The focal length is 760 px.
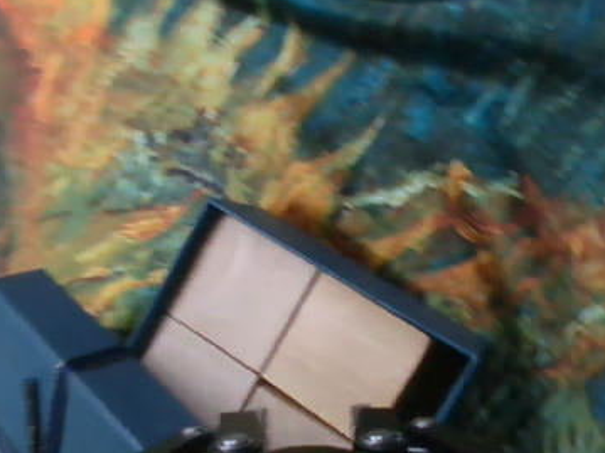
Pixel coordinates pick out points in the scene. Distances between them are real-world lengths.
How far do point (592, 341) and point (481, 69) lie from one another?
0.149 meters

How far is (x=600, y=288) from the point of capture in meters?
0.379

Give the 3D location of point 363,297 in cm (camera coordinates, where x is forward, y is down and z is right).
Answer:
(35.3, 3.3, 2.8)

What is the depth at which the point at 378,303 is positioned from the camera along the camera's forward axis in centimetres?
34.8

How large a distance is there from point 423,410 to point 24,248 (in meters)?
0.271

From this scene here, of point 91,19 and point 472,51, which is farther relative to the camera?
point 91,19

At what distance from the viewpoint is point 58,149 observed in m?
0.473

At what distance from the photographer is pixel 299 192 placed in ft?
1.395

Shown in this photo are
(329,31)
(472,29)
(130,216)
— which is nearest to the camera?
(472,29)

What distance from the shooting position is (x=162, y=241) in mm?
448

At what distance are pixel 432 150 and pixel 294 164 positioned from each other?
0.077 meters

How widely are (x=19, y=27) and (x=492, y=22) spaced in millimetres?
298

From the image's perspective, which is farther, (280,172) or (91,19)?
(91,19)

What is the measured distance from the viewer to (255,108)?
43.5cm

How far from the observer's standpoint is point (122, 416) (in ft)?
1.079

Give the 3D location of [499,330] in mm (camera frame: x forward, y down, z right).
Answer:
(392, 54, 102)

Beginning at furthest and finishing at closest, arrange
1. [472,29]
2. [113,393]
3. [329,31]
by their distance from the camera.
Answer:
[329,31]
[472,29]
[113,393]

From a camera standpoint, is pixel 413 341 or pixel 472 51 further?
pixel 472 51

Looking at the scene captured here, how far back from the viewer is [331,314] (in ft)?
1.173

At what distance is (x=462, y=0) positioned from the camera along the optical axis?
0.368 m

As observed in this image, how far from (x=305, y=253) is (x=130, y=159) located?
0.504 feet

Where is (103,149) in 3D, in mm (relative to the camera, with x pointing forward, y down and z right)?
(464, -47, -121)

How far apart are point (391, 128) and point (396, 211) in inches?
1.79
